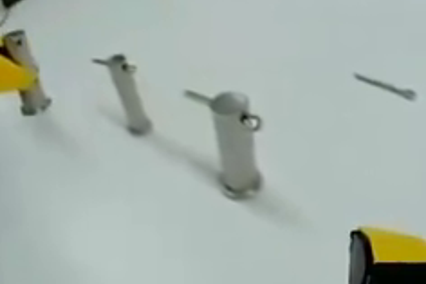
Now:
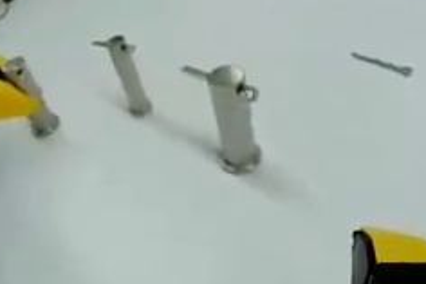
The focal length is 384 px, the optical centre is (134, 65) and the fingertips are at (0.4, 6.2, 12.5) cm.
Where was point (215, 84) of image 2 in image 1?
[218, 111]
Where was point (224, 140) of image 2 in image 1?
[225, 165]
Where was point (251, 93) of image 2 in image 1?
[255, 122]
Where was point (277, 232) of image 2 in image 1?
[276, 258]
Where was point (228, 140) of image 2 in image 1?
[229, 165]
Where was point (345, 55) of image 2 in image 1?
[347, 76]
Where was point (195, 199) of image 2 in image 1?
[195, 224]
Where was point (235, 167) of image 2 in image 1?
[236, 192]
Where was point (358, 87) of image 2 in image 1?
[360, 109]
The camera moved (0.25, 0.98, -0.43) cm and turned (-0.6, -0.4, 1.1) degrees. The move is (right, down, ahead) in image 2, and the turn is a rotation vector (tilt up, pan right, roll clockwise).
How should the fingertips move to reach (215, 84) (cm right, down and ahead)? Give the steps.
Same point in image 1: (218, 111)
Lens distortion: too large to triangulate
Estimated depth ~ 18.8 cm
Right of the camera = (x - centre x) * depth / focal length = (215 - 134) * 18.8 / 384 = 4.0 cm
Down from the camera = (y - centre y) * depth / focal length = (84 - 65) * 18.8 / 384 = 0.9 cm
Offset = (right, down, depth) - fingertips = (4.0, 0.9, 18.8) - (0.4, 6.2, 12.5) = (3.6, -5.3, 6.3) cm
Is that point where the fingertips would close? no
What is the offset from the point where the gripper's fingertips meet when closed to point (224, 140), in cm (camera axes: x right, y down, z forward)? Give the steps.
Same point in image 1: (225, 165)
Lens distortion: too large to triangulate
Estimated depth ~ 20.6 cm
Right of the camera ~ 5.0 cm
Down from the camera ~ 4.2 cm
Offset = (right, down, depth) - fingertips = (5.0, 4.2, 20.6) - (0.4, 6.2, 12.5) = (4.6, -2.0, 8.1) cm
Is that point where the fingertips would close? no
